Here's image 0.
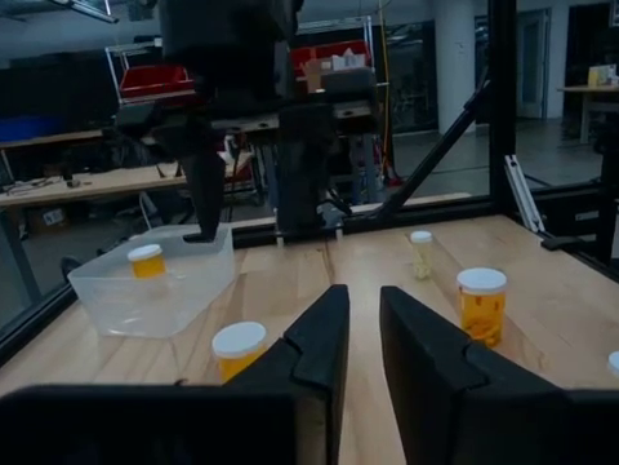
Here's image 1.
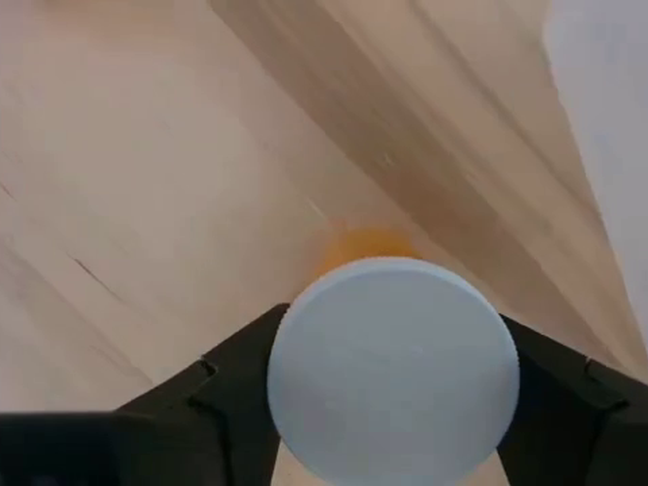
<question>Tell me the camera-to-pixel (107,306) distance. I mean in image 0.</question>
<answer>roughly 0.510 m</answer>
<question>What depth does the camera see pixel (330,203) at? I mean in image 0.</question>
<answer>roughly 0.844 m</answer>
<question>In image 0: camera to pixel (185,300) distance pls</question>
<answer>roughly 0.518 m</answer>
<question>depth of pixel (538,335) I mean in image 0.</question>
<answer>roughly 0.403 m</answer>
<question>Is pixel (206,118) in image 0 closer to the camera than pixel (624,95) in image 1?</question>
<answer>no</answer>
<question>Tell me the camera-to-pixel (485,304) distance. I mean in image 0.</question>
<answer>roughly 0.382 m</answer>
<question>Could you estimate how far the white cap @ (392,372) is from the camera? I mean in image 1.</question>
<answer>roughly 0.074 m</answer>
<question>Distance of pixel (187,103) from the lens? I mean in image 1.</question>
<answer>roughly 0.152 m</answer>
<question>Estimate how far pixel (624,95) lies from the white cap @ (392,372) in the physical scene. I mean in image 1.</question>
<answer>roughly 0.136 m</answer>
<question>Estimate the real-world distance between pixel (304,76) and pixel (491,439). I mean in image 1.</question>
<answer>roughly 0.122 m</answer>
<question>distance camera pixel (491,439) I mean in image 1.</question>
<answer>roughly 0.076 m</answer>
